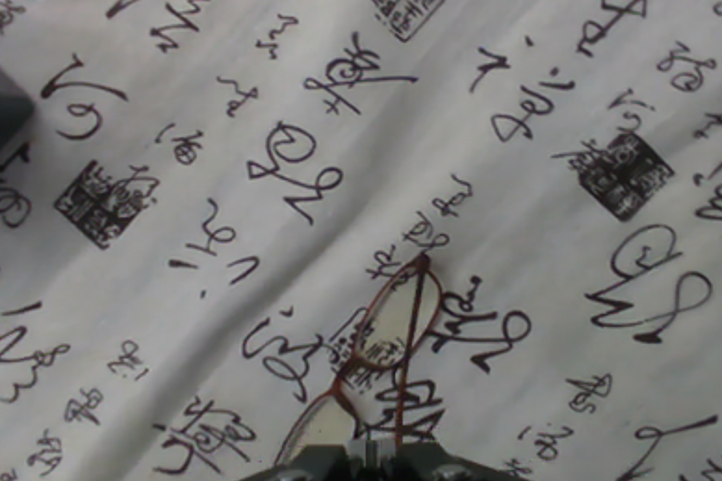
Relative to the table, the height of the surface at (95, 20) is 0.0 centimeters.
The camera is 36.4 centimeters above the table.
